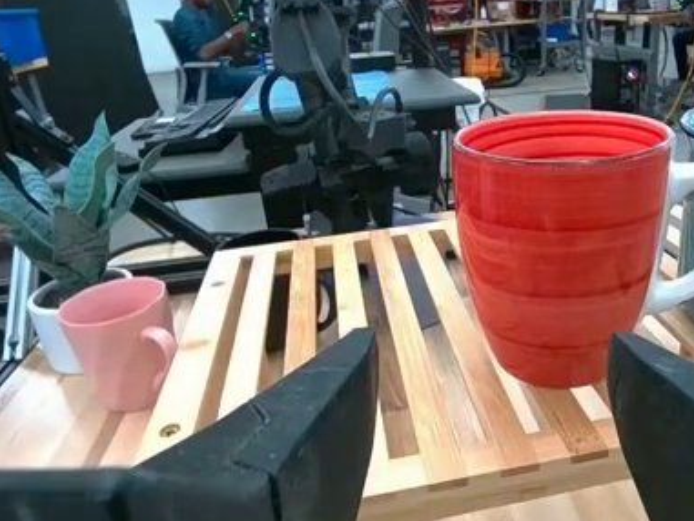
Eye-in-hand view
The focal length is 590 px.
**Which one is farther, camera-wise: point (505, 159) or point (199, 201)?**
point (199, 201)

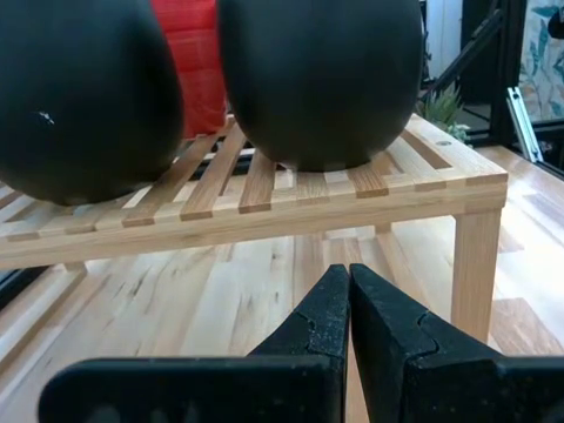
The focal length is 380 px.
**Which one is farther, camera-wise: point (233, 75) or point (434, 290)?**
point (434, 290)

